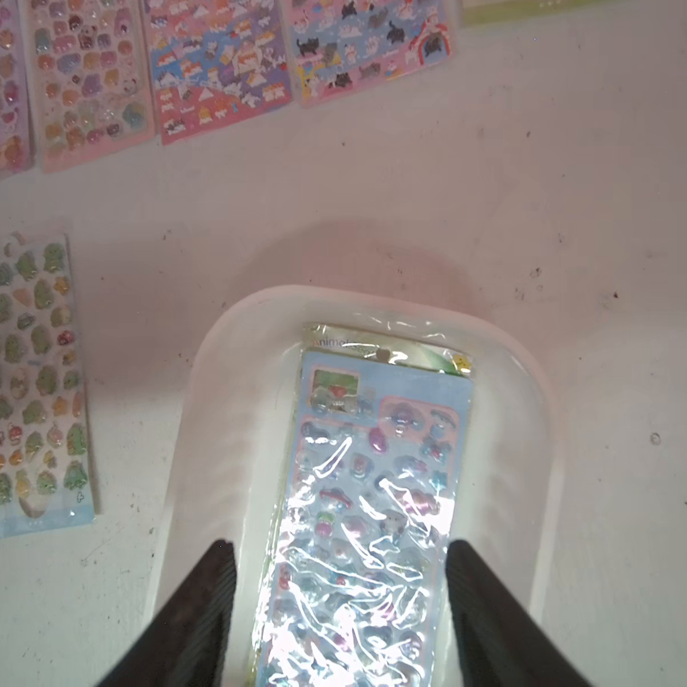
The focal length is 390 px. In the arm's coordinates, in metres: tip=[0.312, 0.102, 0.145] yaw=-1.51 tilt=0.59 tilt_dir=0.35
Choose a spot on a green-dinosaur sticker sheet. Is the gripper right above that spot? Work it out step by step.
Green-dinosaur sticker sheet: at (30, 399)
Where the gripper would land: (383, 459)
Gap right in the image ≈ -0.251 m
Gap up in the image ≈ 0.028 m
Image right, in the arm's axes = (cos(yaw), sin(yaw)) = (cos(-1.51), sin(-1.51)) = (0.061, -0.998)
Image up, in the arm's axes = (-sin(yaw), cos(yaw)) = (0.998, 0.061)
Move = gap right × image right + gap up × image up = -0.251 × (0.061, -0.998) + 0.028 × (0.998, 0.061) = (0.013, 0.252) m
Goal = tip + move = (0.312, 0.102) + (0.013, 0.252) = (0.325, 0.354) m
Distance to move = √(0.013² + 0.252²) = 0.252 m
Lined up (within 0.02 m)? 0.252 ≥ 0.02, so no
